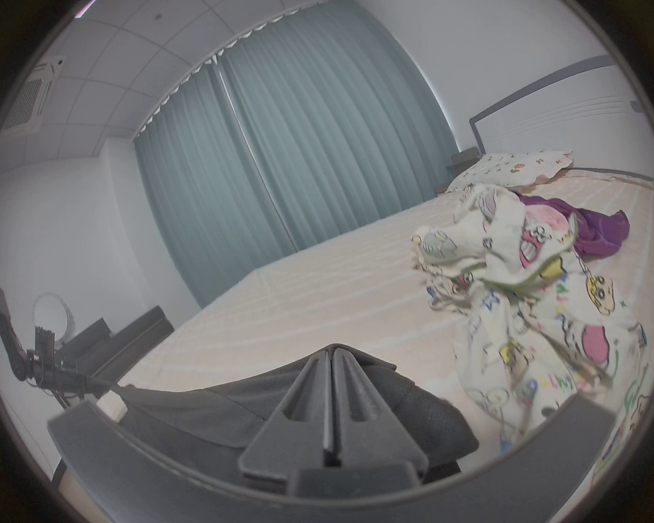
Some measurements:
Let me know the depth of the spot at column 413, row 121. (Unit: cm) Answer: around 113.8cm
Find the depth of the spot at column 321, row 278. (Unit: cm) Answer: around 53.2cm
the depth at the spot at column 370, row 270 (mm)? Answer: around 434mm
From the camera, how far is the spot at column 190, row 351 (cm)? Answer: around 39.1cm
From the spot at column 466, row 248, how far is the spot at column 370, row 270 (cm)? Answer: around 27.7cm
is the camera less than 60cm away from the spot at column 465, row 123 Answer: no
